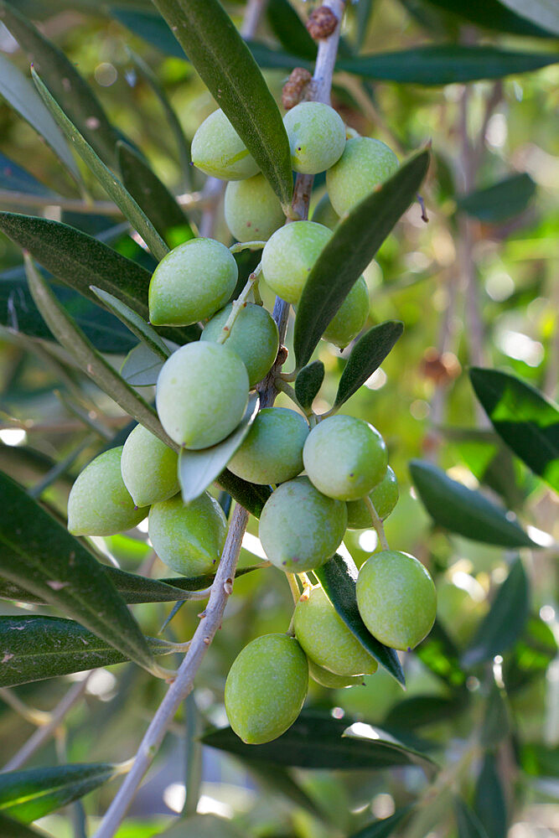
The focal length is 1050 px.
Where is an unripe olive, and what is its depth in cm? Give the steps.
Position in the image: (266, 688)
Edges: (248, 744), (284, 634)
Size in pixels = sqrt((284 - 248)^2 + (744 - 634)^2) = 116 px
True size: about 2.4 cm
Distance = focal length * true size / size in pixels = 1050 * 2.4 / 116 = 21.7 cm
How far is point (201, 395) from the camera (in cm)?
19.4
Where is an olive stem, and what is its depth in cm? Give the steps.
Position in the image: (376, 522)
Edges: (365, 494), (387, 549)
Size in pixels = sqrt((387 - 365)^2 + (549 - 494)^2) = 59 px
True size: about 1.2 cm
Distance = focal length * true size / size in pixels = 1050 * 1.2 / 59 = 21.4 cm
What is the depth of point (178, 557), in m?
0.225
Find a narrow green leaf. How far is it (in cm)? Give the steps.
Position in the image: (352, 253)
Edges: (295, 360), (424, 151)
Size in pixels = sqrt((424 - 295)^2 + (360 - 151)^2) = 246 px
True size: about 4.8 cm
Distance = focal length * true size / size in pixels = 1050 * 4.8 / 246 = 20.5 cm
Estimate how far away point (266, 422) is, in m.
0.210
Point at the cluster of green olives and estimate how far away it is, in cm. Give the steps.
Position in the image: (279, 439)
Edges: (219, 112), (284, 726)
Size in pixels = sqrt((284 - 219)^2 + (726 - 112)^2) = 617 px
True size: about 12.7 cm
Distance = focal length * true size / size in pixels = 1050 * 12.7 / 617 = 21.6 cm
